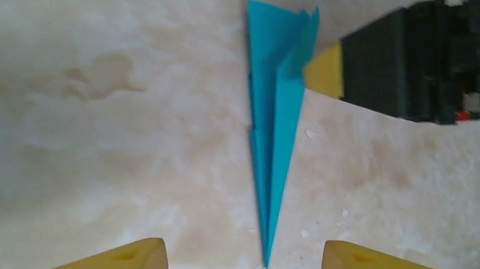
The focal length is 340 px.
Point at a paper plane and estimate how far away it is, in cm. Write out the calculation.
Position in the image: (274, 156)
Edges: (272, 248), (283, 8)
Apparent size = sqrt((283 - 272)^2 + (248 - 8)^2) = 240 px
Real size: about 18.7 cm
Depth = focal length * real size / apparent size = 340 * 18.7 / 240 = 26.5 cm
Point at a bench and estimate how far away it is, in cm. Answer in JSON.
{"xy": [100, 95], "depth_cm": 19.7}
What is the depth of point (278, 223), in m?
0.246
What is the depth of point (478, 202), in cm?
40.0
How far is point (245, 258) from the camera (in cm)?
22.8
